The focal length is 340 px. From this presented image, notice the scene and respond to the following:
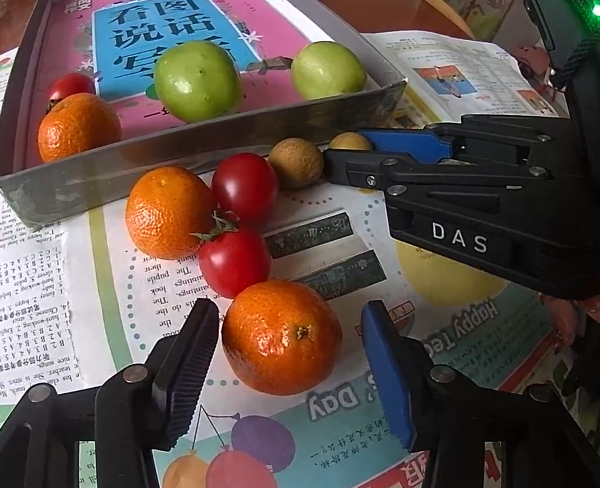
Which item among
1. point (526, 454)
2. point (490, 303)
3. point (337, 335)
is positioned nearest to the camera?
point (526, 454)

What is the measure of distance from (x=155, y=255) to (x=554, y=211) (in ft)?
0.466

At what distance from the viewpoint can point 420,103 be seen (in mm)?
244

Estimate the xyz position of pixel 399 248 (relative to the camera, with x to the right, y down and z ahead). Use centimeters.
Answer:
(5.1, 0.3, 17.1)

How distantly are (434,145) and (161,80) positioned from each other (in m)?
0.144

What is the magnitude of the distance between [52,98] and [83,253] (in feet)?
0.286

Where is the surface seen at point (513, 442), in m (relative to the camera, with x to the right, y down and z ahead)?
(0.049, 0.047, 0.058)

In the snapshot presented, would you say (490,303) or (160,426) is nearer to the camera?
(160,426)

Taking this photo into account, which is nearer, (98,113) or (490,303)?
(98,113)

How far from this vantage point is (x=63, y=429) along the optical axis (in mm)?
59

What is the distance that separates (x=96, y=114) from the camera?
12.2cm

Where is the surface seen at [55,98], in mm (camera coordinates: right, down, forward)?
(-132, -76, 138)

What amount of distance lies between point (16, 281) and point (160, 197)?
8.9 cm

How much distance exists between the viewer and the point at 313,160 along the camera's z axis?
163 mm

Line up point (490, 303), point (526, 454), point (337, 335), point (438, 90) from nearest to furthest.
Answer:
point (526, 454) → point (337, 335) → point (490, 303) → point (438, 90)

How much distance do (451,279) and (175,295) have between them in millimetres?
135

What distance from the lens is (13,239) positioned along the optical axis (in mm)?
129

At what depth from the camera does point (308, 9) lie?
0.233m

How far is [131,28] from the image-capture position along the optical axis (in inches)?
8.47

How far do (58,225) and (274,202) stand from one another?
0.360 feet

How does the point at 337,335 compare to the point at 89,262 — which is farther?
the point at 89,262

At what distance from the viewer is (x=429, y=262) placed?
6.69 inches

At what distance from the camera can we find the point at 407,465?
11.8 centimetres
